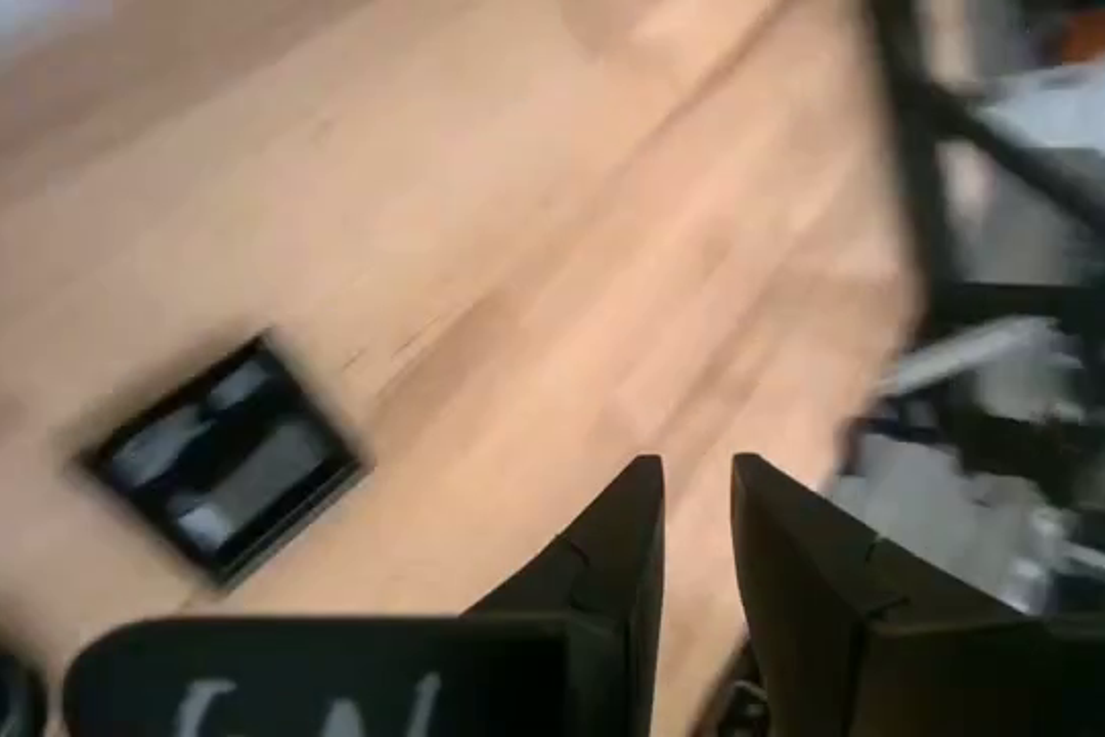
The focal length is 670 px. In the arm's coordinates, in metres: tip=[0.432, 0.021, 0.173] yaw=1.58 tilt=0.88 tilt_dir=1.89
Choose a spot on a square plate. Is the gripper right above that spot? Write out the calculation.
Square plate: at (224, 455)
Going straight down, the gripper lands at: (296, 399)
Gap right in the image: about -0.022 m
Gap up in the image: about -0.015 m
Image right, in the arm's axes = (cos(yaw), sin(yaw)) = (cos(1.58), sin(1.58)) = (-0.009, 1.000)
Image up, in the arm's axes = (-sin(yaw), cos(yaw)) = (-1.000, -0.009)
Move = gap right * image right + gap up * image up = -0.022 * (-0.009, 1.000) + (-0.015) * (-1.000, -0.009) = (0.015, -0.022) m
Goal = tip + move = (0.432, 0.021) + (0.015, -0.022) = (0.447, -0.001) m
Distance to move = sqrt(0.015^2 + (-0.022)^2) = 0.027 m
Lined up (within 0.02 m)? 0.027 >= 0.02, so no
